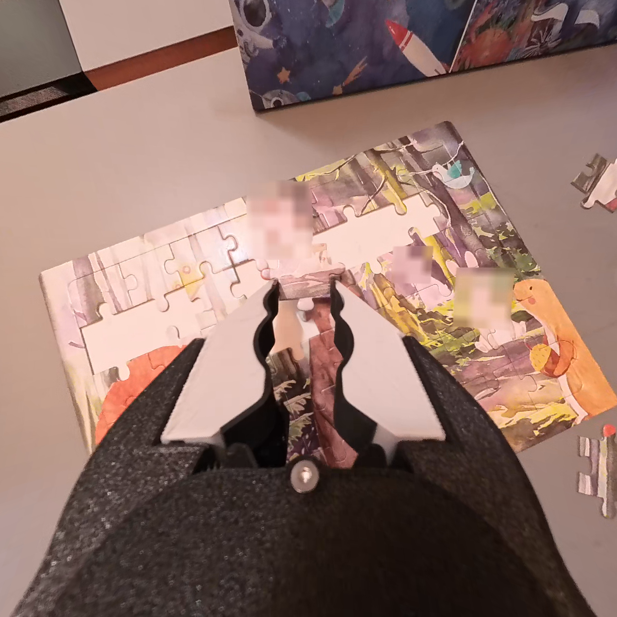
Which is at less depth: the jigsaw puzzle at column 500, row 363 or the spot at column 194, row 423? The spot at column 194, row 423.
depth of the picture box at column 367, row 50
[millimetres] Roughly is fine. 170 millimeters.
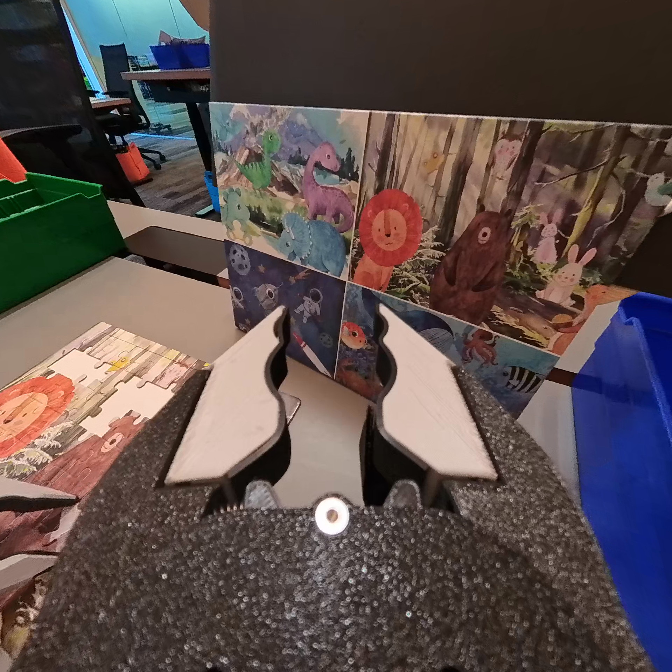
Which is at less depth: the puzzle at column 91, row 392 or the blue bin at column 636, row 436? The blue bin.
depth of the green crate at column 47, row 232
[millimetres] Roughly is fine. 402 millimeters.
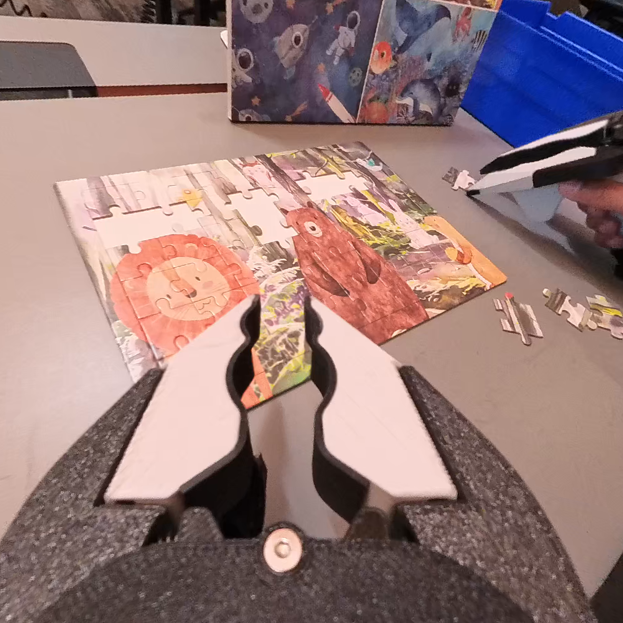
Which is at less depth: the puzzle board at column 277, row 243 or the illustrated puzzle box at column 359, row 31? The puzzle board.
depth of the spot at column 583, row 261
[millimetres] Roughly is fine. 358 millimeters.
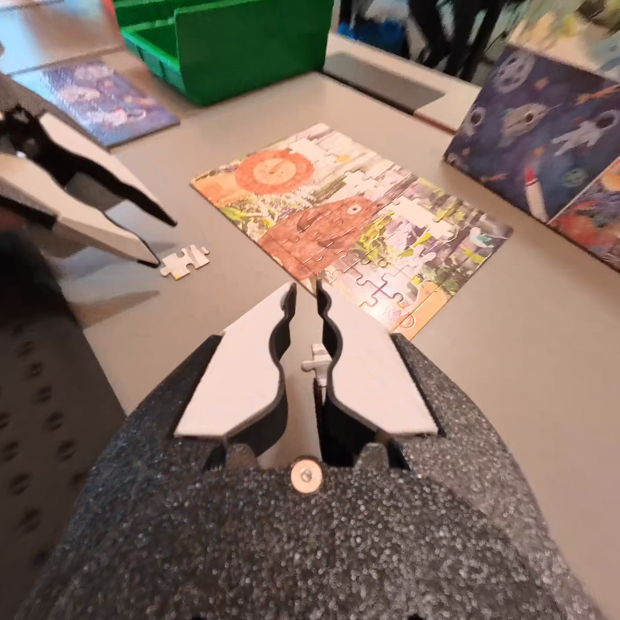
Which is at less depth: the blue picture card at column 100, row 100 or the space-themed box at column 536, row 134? The space-themed box.
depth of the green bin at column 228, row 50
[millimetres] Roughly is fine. 371 millimeters.
